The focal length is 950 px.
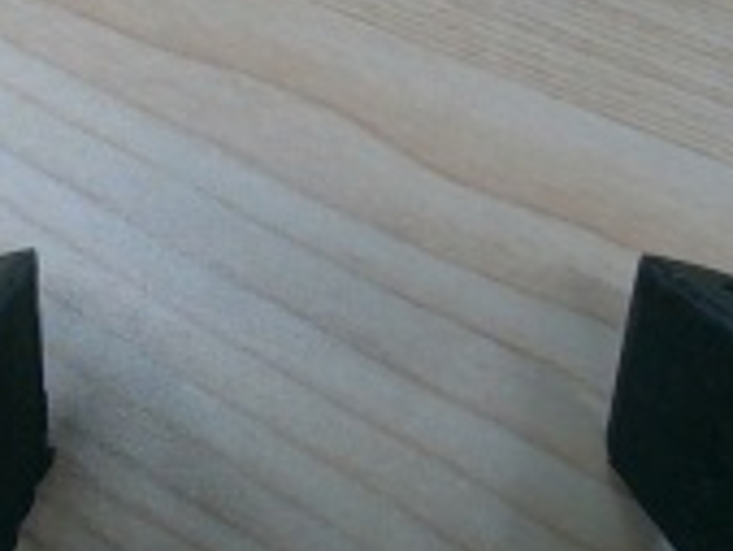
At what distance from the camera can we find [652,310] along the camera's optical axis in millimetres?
91

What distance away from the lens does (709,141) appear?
13.5 centimetres

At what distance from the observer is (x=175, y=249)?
0.118 m

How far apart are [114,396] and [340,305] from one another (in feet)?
0.097

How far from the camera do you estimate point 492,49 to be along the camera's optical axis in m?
0.140

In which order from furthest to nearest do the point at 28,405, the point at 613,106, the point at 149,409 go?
the point at 613,106, the point at 149,409, the point at 28,405

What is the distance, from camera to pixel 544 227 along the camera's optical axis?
12.5 cm

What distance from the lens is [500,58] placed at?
0.139 meters

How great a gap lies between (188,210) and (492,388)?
0.145 feet

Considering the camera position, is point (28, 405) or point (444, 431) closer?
point (28, 405)

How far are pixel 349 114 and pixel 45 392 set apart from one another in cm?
5.6

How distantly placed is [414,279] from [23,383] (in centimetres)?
5.2

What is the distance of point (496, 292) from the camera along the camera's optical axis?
0.120 meters

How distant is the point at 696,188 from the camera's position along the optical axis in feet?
0.429

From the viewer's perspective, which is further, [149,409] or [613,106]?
[613,106]

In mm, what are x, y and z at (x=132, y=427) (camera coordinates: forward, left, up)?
(106, 27, -17)

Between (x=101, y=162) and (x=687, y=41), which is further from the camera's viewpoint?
(x=687, y=41)

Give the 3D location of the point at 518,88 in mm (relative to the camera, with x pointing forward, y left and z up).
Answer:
(136, -21, 26)

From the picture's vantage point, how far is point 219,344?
0.368 ft

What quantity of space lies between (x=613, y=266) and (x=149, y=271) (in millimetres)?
58

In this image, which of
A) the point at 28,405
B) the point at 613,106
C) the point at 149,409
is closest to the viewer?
the point at 28,405

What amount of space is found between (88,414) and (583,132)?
0.076 meters

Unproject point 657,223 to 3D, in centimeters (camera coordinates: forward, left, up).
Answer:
(12.7, -3.7, 0.7)
